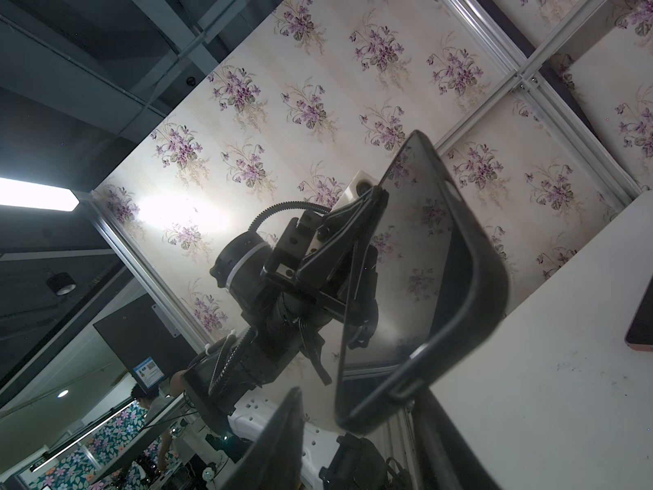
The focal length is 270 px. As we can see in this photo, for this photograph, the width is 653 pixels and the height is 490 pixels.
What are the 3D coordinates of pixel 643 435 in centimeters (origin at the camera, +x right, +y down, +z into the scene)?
(34.1, 19.1, 26.3)

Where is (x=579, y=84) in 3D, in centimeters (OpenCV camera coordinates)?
(60.0, -35.6, 59.2)

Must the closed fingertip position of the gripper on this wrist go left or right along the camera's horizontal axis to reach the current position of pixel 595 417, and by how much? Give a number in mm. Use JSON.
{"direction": "right", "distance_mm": 327}

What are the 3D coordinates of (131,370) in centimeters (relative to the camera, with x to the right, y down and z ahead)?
(-51.8, 31.3, 79.3)

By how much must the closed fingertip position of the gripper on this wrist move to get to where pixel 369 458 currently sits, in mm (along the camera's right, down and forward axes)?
(54, 241, 303)

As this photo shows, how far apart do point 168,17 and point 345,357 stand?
2606 millimetres

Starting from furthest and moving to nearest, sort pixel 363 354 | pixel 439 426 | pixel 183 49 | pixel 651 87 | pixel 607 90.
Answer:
1. pixel 183 49
2. pixel 607 90
3. pixel 651 87
4. pixel 363 354
5. pixel 439 426

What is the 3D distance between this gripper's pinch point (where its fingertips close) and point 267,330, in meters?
0.232

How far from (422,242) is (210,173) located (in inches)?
30.41

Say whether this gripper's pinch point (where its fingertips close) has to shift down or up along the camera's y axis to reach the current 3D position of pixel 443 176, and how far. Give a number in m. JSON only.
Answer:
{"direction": "up", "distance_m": 0.074}

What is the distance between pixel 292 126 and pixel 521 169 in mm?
603

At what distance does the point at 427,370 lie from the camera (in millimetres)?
66

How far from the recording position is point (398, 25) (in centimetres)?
69.2

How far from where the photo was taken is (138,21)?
2.212 meters

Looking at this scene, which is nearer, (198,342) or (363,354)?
(363,354)

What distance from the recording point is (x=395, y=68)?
0.698 metres

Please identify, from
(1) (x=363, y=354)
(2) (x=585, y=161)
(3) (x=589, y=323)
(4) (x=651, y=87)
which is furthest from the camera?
(2) (x=585, y=161)

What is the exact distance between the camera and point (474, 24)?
643 millimetres

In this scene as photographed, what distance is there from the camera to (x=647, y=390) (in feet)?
0.949

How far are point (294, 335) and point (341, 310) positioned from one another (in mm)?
89

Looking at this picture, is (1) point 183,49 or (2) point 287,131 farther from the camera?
(1) point 183,49

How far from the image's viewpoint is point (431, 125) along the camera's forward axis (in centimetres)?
68.9

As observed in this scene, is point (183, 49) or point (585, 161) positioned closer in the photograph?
point (585, 161)

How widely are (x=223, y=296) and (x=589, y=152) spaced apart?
97.9 centimetres

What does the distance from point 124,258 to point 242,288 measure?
0.636 metres

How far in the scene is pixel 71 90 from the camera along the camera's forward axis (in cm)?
194.5

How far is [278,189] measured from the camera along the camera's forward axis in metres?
0.747
